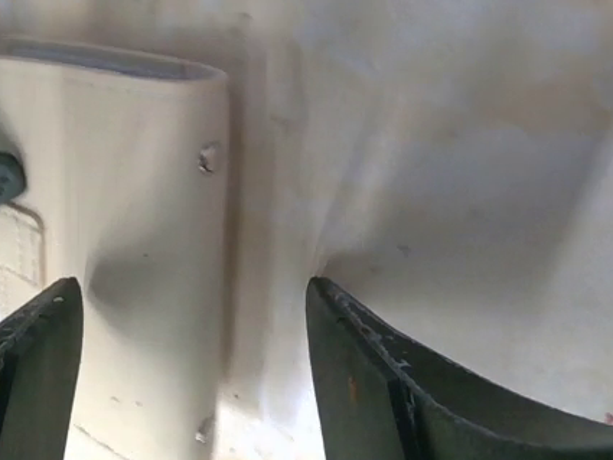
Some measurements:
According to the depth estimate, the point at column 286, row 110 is 14 cm from the camera.
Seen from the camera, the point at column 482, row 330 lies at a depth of 14 cm.
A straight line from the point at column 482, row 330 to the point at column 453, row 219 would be 3 cm long.
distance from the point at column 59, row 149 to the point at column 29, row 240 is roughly 3 cm
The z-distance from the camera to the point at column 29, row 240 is 16 cm.
